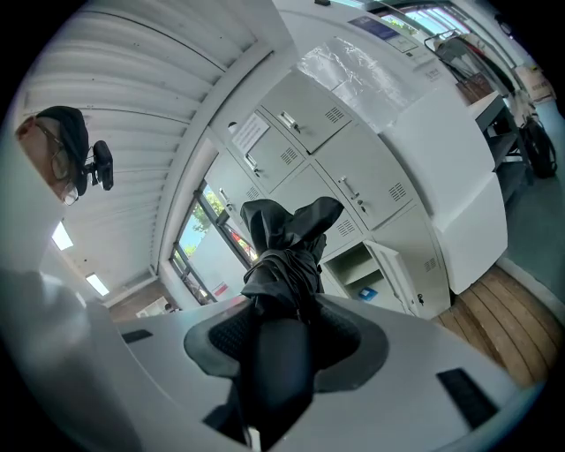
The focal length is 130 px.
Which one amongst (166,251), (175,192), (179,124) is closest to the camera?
(179,124)

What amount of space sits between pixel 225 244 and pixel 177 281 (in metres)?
2.65

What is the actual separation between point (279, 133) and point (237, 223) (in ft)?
2.03

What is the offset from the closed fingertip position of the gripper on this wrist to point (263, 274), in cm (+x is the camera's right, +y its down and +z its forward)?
(-0.9, -1.3, -0.2)

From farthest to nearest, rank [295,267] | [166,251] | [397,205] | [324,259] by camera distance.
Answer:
1. [166,251]
2. [324,259]
3. [397,205]
4. [295,267]

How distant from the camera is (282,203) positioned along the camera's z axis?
2.404 feet

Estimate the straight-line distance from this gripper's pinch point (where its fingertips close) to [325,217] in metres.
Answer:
0.08

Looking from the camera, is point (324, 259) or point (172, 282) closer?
point (324, 259)

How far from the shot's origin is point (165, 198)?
72.25 inches

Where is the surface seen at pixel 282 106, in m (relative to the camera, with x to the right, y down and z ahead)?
(-0.002, -0.651, 0.573)

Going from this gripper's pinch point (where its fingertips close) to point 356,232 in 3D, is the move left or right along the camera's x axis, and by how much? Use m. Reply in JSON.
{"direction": "right", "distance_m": 0.379}

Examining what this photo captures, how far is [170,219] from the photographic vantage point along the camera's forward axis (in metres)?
2.06

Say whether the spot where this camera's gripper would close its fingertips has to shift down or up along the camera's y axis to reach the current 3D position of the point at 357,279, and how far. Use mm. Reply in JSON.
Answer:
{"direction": "down", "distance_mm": 280}

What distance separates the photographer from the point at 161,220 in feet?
6.86

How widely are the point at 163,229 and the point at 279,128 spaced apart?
117.20 inches

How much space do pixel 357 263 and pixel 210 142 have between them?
6.904 feet

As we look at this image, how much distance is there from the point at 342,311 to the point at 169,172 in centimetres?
254.8

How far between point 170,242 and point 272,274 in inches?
147.89

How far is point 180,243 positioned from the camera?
2.78 meters

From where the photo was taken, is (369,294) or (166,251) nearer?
(369,294)

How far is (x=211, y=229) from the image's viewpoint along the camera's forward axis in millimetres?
2136

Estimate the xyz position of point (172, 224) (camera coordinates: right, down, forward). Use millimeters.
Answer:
(-2238, -38, 2227)

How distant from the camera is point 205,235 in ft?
7.40

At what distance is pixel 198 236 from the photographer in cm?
237.3

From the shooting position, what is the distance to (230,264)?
2.18 meters

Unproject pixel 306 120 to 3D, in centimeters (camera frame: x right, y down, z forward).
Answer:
(11.8, -53.5, 55.9)

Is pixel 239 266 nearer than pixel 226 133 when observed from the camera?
No
